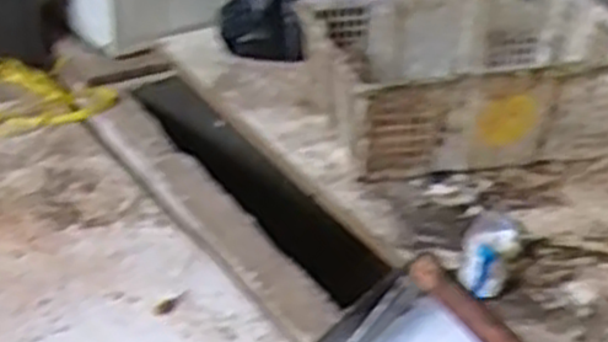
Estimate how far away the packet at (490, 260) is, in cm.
113.3
